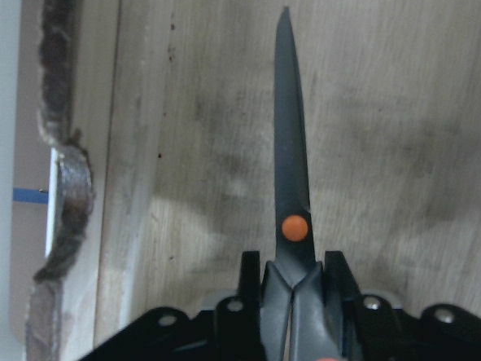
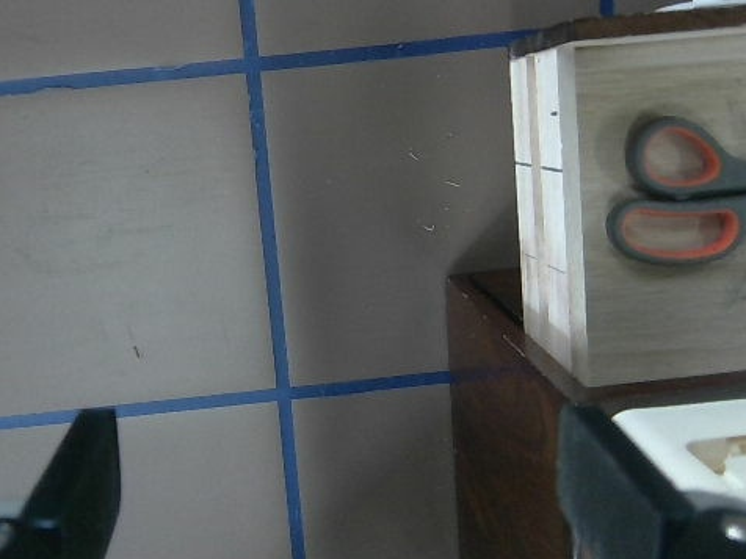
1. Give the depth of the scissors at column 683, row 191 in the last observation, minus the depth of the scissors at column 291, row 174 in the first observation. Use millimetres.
212 mm.
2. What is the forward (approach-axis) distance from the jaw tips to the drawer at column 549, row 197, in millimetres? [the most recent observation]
~224 mm.
